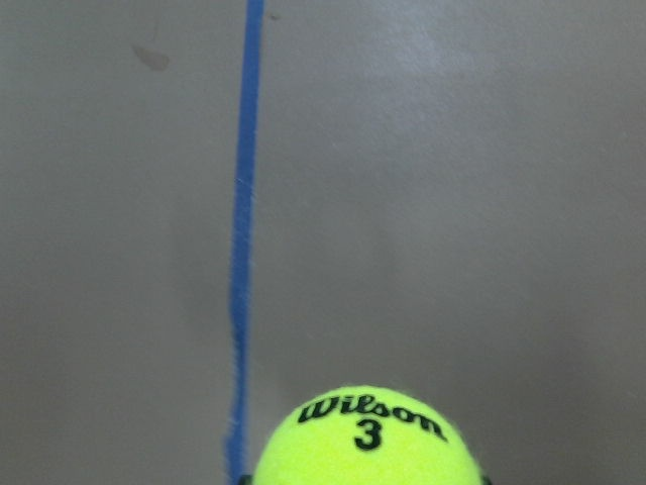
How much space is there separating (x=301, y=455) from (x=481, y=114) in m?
0.207

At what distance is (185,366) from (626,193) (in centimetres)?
22.9

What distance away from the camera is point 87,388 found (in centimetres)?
23.3

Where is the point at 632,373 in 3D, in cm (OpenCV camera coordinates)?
(13.8, 5.8, 20.6)

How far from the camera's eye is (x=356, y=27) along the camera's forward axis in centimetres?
25.9

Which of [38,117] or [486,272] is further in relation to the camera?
[38,117]

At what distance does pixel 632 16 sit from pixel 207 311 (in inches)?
10.55

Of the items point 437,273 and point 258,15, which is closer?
point 437,273

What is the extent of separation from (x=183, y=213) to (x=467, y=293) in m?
0.150

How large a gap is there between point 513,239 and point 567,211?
0.030 m

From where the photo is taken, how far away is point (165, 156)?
256mm

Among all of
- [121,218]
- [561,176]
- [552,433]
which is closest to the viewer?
[552,433]

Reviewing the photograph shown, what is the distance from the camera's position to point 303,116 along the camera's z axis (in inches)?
9.91

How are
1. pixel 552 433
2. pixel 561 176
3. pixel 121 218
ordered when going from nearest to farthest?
pixel 552 433
pixel 561 176
pixel 121 218

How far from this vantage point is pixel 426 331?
0.220m

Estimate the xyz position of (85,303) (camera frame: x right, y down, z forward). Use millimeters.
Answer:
(-123, 32, 243)

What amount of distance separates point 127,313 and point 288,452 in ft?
0.588

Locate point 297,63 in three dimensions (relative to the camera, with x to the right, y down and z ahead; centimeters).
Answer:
(-1.3, -9.9, 25.9)

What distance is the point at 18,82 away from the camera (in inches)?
10.88

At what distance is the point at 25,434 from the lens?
231 mm

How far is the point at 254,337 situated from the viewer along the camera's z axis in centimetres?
22.8

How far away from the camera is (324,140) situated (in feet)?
0.811

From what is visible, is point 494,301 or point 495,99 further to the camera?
point 495,99
